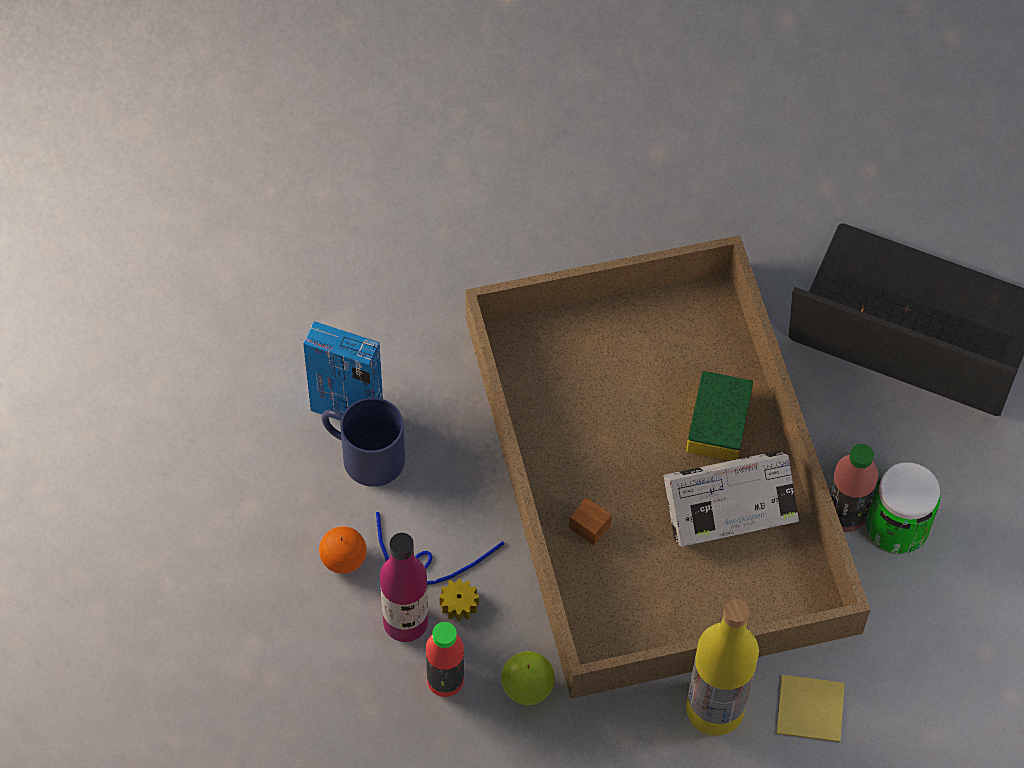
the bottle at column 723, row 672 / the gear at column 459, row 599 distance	0.41 meters
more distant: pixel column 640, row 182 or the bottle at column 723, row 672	pixel column 640, row 182
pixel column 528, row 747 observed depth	3.20 meters
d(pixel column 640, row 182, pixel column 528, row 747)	0.90 meters
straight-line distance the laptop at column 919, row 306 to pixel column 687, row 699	0.70 meters
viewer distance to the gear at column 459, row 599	3.28 meters
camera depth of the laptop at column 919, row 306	3.53 meters
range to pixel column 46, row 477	3.38 meters
